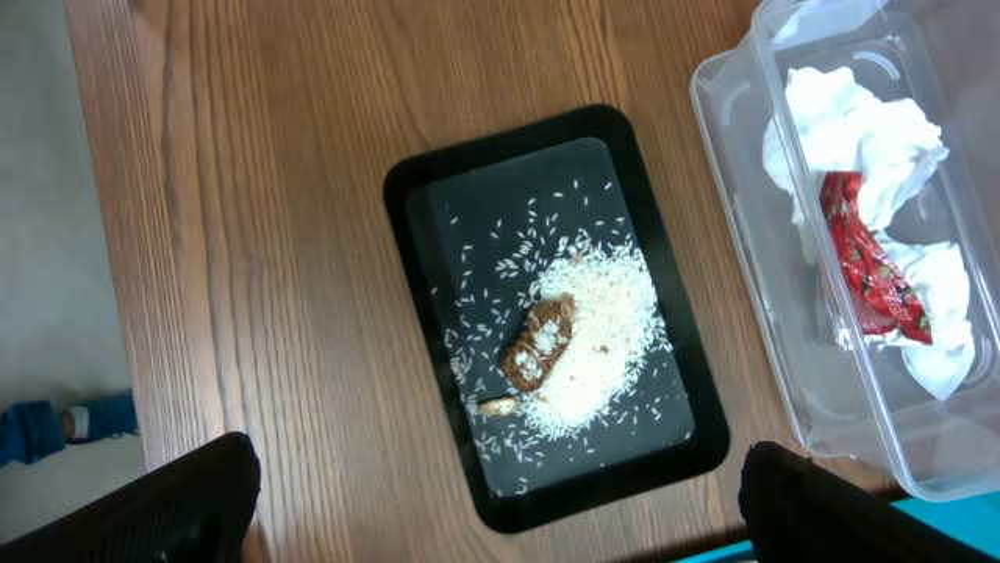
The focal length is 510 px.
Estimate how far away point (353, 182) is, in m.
0.40
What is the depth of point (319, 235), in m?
0.40
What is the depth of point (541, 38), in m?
0.41
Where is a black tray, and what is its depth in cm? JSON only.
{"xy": [564, 163], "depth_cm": 40.0}
